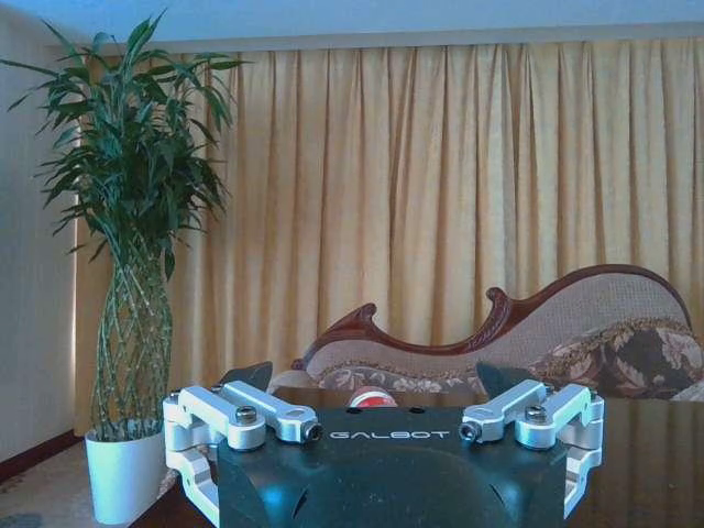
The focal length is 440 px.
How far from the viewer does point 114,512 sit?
1.761m

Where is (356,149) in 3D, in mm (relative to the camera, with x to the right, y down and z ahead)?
(15, -705, 2522)

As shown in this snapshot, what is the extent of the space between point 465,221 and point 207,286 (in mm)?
1540

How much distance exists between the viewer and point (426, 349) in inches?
75.26

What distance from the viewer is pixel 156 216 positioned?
186.2 cm

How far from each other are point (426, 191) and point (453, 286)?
1.834ft

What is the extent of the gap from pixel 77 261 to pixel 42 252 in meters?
0.211

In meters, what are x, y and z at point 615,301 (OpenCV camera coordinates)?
(1.091, 0.133, 1.799)

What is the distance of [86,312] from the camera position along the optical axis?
8.478 feet

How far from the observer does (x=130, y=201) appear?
1.774 meters

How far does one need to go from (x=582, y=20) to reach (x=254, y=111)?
1809mm

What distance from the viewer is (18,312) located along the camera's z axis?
2.220 metres

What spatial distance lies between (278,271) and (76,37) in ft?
5.465

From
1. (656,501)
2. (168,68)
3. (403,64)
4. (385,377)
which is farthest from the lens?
(403,64)

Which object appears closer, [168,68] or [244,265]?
[168,68]

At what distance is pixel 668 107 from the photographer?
7.872ft

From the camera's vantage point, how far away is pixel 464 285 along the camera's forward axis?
242.0 centimetres

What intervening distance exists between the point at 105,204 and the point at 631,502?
6.499 ft

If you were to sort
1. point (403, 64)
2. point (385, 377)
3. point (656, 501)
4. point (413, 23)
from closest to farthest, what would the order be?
point (656, 501) < point (385, 377) < point (413, 23) < point (403, 64)

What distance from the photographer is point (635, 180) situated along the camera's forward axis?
94.57 inches

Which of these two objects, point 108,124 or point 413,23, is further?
point 413,23

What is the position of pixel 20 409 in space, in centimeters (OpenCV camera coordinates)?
(-174.0, 72.8, 223.6)
